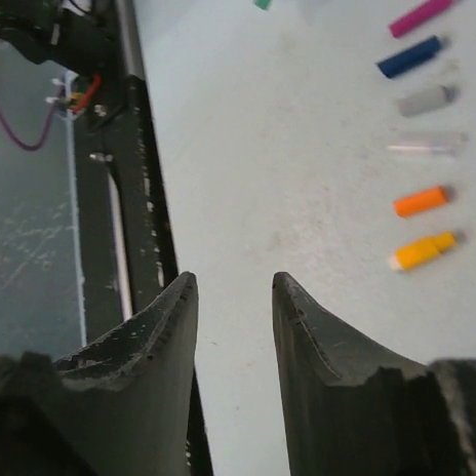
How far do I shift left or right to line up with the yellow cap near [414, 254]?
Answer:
111 mm right
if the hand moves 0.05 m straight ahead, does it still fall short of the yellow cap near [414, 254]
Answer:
Yes
